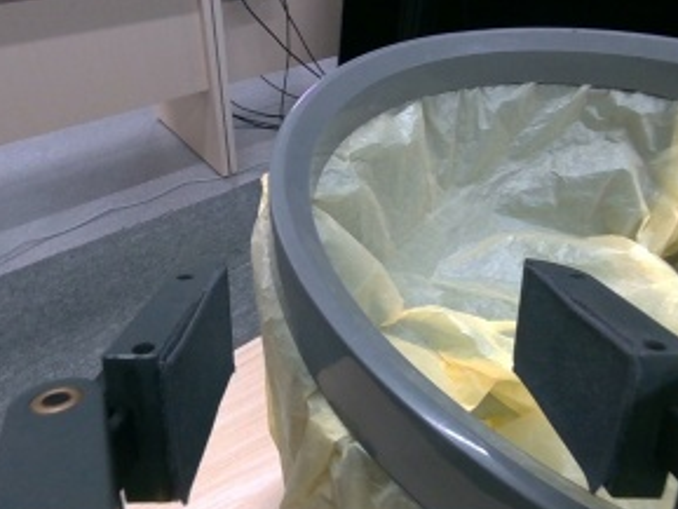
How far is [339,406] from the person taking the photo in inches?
3.87

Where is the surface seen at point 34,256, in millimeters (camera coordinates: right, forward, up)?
(-878, 1455, -7)

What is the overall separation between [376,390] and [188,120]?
1898mm

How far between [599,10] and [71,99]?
1.298 metres

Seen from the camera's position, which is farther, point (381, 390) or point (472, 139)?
point (472, 139)

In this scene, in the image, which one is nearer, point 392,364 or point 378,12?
point 392,364

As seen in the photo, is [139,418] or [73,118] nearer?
[139,418]

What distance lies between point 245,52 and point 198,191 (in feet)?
1.561

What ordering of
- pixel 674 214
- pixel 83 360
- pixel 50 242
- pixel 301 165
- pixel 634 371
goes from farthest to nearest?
pixel 50 242 → pixel 83 360 → pixel 674 214 → pixel 301 165 → pixel 634 371

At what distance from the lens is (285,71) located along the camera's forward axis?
170.5cm

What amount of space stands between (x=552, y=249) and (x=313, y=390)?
17.2cm

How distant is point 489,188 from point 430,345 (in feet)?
0.351

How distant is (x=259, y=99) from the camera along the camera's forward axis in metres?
2.157

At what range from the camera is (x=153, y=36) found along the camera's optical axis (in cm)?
139.5

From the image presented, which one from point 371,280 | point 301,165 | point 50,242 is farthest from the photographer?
point 50,242

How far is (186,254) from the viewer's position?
1.494 m

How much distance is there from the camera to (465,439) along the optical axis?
77mm

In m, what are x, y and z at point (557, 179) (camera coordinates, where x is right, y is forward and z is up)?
(0.111, 0.259, 0.038)

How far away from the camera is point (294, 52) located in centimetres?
164.0

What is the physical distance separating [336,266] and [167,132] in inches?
80.43

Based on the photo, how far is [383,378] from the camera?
0.281 ft

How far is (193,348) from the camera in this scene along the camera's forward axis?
0.081 metres

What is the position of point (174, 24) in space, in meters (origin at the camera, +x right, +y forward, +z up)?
(-0.456, 1.416, 0.637)
